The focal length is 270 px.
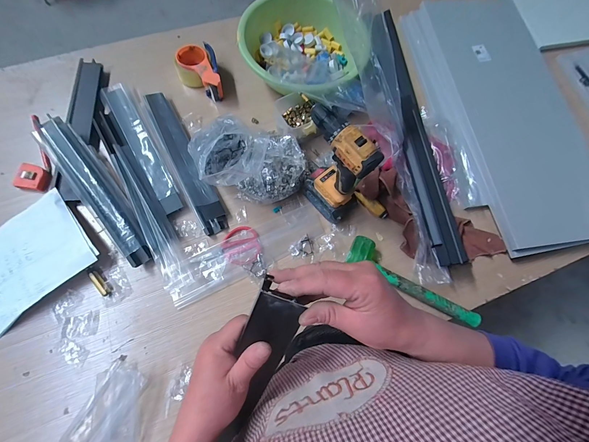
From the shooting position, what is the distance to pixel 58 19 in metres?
1.85

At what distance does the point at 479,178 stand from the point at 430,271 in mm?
289

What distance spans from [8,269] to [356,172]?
75.7cm

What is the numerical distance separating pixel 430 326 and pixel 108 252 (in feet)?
2.15

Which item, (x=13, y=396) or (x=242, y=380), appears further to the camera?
(x=13, y=396)

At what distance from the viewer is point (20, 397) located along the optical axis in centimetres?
54.1

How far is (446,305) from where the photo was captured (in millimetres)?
609

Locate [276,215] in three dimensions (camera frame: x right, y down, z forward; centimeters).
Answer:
(-4.5, -1.3, 67.3)

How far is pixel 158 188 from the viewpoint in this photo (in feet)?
2.15

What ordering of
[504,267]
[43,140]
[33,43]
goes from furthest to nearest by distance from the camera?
1. [33,43]
2. [504,267]
3. [43,140]

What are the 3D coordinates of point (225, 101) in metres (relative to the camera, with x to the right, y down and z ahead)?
(-0.195, -0.337, 0.771)

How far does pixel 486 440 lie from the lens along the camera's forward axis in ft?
0.57

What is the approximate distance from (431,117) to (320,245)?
19.81 inches

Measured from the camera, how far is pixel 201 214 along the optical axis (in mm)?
643

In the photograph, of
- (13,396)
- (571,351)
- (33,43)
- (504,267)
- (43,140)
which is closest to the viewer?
(13,396)

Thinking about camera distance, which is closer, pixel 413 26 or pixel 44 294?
pixel 44 294

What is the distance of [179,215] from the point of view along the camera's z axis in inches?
25.64

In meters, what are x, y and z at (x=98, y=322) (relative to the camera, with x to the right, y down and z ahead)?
(-0.421, 0.218, 0.584)

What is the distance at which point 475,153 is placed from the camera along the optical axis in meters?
0.73

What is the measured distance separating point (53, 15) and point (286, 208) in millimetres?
2434

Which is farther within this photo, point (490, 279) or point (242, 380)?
point (490, 279)

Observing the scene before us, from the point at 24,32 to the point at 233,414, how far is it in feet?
8.69

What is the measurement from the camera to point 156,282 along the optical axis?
2.015 feet
